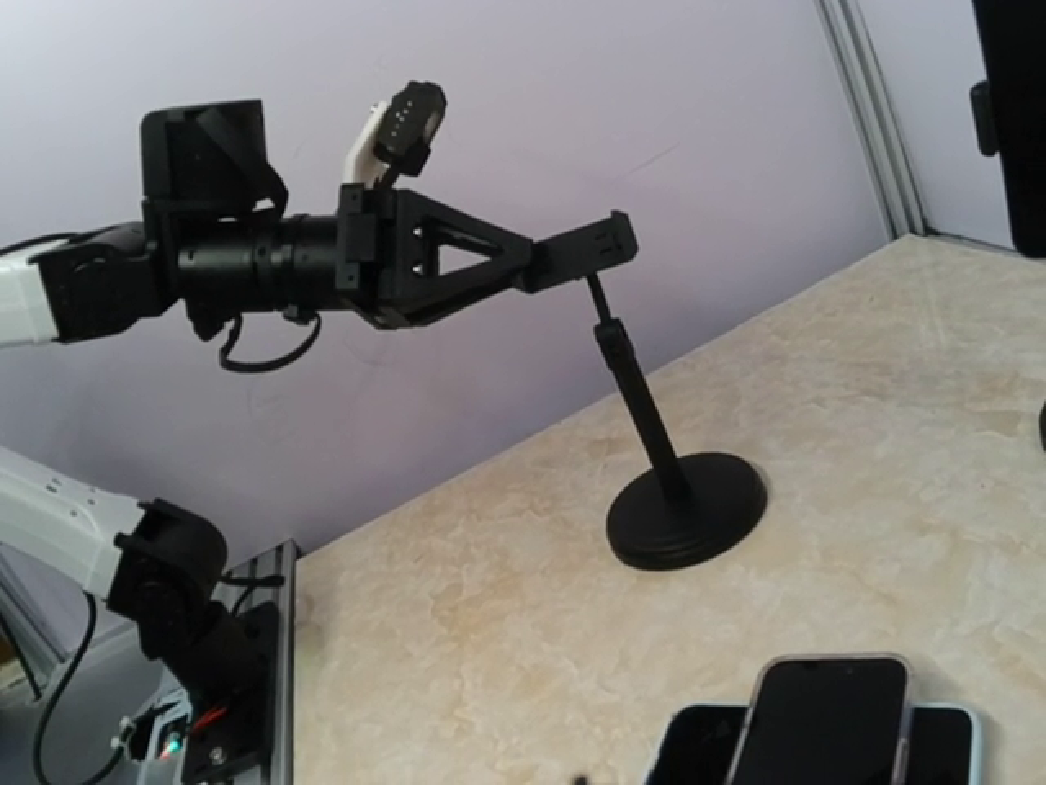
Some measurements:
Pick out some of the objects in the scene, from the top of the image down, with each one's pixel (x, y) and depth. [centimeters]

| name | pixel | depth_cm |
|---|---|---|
| black smartphone | [1012, 33] | 33.3 |
| black phone stand | [687, 511] | 54.4 |
| black smartphone | [827, 720] | 34.0 |
| black smartphone | [700, 743] | 37.6 |

